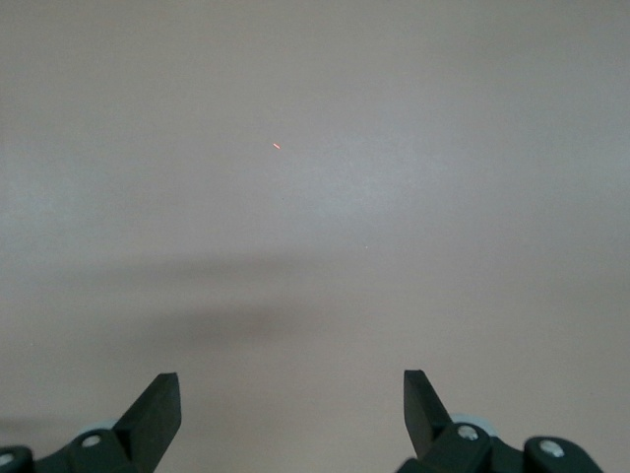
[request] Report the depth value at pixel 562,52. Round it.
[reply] It's roughly 22 in from the lens.
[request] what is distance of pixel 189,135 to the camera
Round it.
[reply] Roughly 21 in.
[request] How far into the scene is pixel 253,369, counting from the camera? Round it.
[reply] Approximately 22 in.
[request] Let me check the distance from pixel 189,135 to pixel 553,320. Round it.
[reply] Straight line: 24 in.
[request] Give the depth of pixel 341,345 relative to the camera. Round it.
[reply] Roughly 22 in.
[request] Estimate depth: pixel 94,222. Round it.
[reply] Estimated at 21 in.
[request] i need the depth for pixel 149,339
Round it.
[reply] 22 in from the camera.
